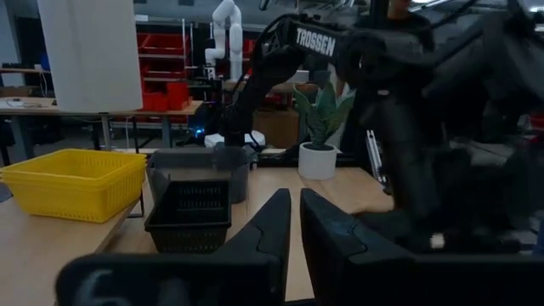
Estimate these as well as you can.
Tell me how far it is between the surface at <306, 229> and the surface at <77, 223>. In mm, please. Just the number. 445
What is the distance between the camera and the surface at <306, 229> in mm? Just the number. 93
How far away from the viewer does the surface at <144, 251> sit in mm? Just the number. 410
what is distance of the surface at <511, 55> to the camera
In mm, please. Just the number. 168
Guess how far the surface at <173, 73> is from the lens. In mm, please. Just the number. 3441
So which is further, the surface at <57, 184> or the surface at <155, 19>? surface at <155, 19>
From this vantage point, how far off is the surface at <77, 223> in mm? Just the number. 407
